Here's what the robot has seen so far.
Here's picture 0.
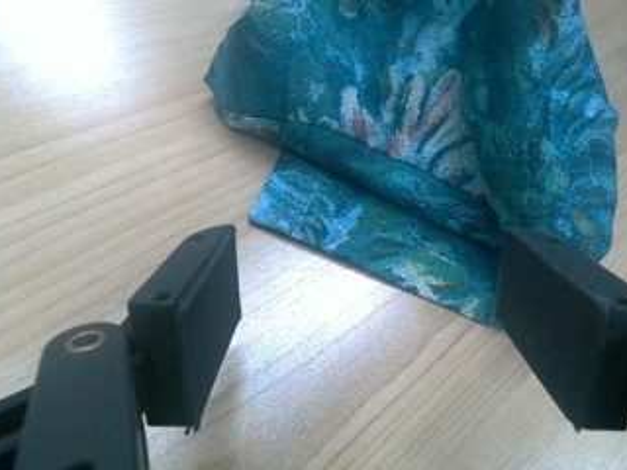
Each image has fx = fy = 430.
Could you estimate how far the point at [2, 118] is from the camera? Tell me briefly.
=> Its depth is about 164 mm.
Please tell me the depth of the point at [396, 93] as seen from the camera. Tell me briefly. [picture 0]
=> 159 mm.
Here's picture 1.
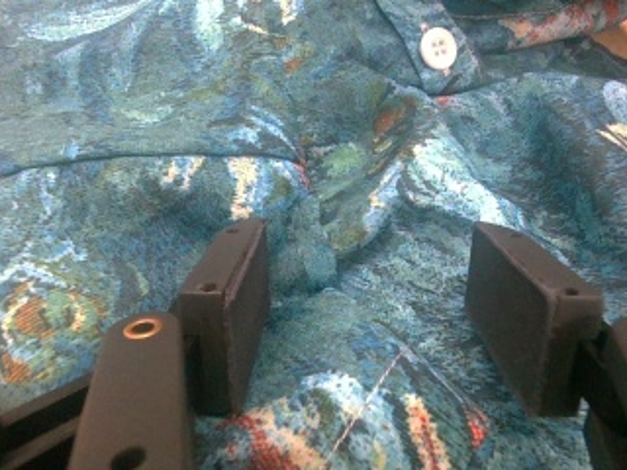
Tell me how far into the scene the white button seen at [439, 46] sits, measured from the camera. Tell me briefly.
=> Somewhere near 163 mm.
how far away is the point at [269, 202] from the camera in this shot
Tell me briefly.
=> It's roughly 113 mm from the lens.
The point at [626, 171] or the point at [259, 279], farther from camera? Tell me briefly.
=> It's the point at [626, 171].
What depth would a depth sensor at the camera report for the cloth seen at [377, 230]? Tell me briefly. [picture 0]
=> Roughly 154 mm.
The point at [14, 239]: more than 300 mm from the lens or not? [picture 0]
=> No.
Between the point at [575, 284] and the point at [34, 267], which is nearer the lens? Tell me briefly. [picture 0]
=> Closer: the point at [575, 284]
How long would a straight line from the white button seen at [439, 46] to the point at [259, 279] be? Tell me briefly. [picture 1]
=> It comes to 126 mm.
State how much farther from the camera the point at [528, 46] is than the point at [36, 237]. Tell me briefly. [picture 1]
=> The gap is 91 mm.
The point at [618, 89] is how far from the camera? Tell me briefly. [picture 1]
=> The point at [618, 89] sits about 166 mm away.
